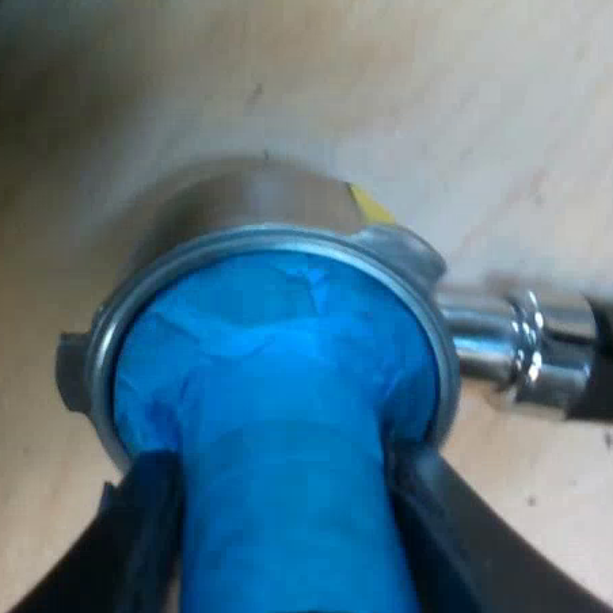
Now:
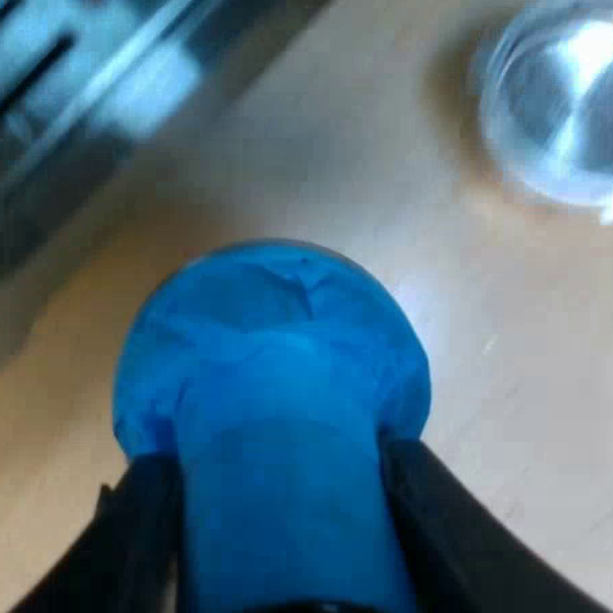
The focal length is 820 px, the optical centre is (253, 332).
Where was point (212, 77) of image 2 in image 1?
out of view
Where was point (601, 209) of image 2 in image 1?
hidden
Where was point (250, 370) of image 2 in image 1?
moved
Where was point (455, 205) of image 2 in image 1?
hidden
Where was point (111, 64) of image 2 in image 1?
out of view
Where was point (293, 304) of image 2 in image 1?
moved
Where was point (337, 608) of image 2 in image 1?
moved
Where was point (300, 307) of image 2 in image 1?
moved
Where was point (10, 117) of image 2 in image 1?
out of view
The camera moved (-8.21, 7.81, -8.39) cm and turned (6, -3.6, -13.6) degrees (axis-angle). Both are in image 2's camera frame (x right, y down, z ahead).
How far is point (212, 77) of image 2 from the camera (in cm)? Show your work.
Match in image 1: out of view, so can't triangulate
Estimated depth ≈ 20.2 cm
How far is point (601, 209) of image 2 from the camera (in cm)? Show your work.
Match in image 1: hidden, so can't triangulate
Estimated depth ≈ 25.4 cm
